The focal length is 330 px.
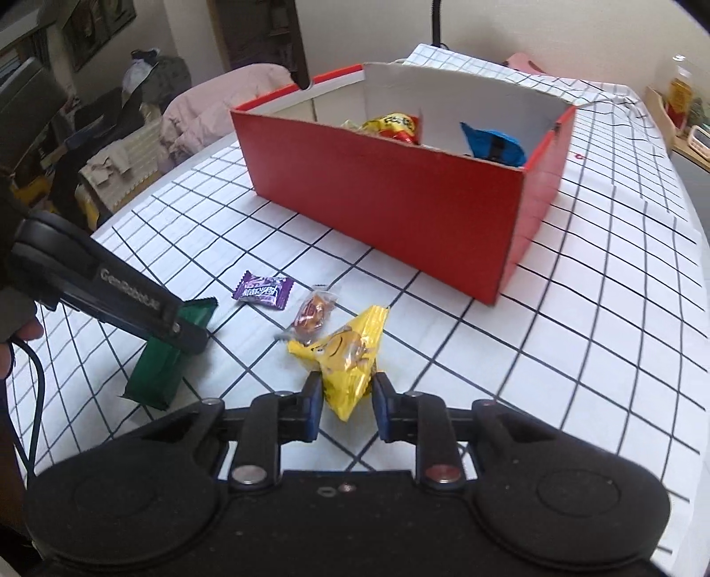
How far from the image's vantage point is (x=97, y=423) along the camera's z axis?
19.3 centimetres

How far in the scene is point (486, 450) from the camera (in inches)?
2.82

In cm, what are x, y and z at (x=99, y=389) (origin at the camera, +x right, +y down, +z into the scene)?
(-21.1, 7.2, 21.4)

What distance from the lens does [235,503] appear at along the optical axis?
48 millimetres

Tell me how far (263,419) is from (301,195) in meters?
0.25

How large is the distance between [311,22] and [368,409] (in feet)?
4.61

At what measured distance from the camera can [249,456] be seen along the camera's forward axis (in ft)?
0.21

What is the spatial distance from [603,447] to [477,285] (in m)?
0.14

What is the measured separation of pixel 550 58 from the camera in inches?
25.00

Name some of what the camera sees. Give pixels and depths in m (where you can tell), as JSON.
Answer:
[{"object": "purple candy", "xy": [264, 291], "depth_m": 0.247}, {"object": "clear-wrapped brown sweet", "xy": [313, 312]}, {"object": "red cardboard box", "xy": [400, 200], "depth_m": 0.210}, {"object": "yellow candy bag", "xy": [343, 356], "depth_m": 0.146}]

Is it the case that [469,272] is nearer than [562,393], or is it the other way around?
[562,393]

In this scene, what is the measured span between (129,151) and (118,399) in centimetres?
178.8

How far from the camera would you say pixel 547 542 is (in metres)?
0.03

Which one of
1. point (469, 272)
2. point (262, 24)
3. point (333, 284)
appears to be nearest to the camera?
point (469, 272)

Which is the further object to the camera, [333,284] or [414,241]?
[333,284]

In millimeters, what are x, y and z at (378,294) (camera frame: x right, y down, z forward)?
(21, -6, 243)

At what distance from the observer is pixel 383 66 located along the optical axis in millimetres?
345

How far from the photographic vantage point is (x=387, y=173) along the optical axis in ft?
0.65
